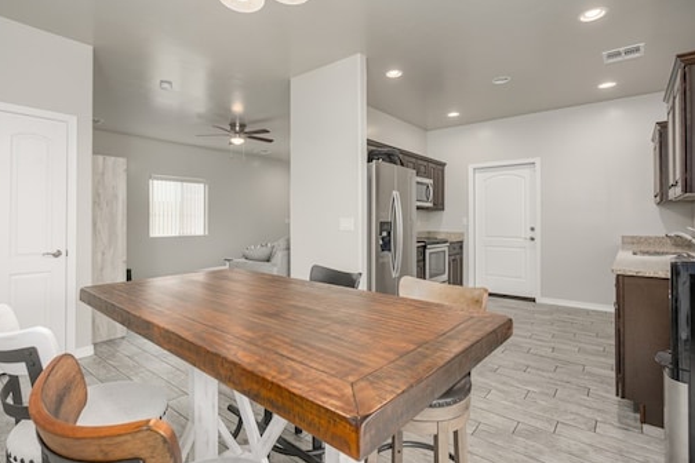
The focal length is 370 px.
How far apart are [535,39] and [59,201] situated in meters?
4.39

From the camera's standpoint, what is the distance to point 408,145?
19.4 ft

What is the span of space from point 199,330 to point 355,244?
251cm

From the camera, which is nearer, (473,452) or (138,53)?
(473,452)

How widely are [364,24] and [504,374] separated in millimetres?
3043

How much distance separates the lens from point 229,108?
17.3ft

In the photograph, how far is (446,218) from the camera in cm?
633

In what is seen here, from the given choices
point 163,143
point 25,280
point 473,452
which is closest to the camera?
point 473,452

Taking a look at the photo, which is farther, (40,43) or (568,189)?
(568,189)

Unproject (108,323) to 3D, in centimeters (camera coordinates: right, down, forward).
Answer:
(-241, 92, 364)

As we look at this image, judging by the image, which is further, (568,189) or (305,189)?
(568,189)

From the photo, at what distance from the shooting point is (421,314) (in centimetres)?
135

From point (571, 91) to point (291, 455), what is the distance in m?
4.96

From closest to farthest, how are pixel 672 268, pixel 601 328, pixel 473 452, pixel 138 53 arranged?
pixel 672 268, pixel 473 452, pixel 138 53, pixel 601 328

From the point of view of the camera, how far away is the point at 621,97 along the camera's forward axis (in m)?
4.76

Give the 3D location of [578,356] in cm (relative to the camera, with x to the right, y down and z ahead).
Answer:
(206, 111, 338)

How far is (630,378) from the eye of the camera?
7.62 feet

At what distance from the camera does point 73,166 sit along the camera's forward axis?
124 inches

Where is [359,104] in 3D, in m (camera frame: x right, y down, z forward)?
(0.11, -1.23, 3.48)

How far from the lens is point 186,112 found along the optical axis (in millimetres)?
5396

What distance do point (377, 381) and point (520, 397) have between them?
2.32m

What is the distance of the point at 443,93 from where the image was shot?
15.0 ft

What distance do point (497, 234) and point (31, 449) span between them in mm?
5898
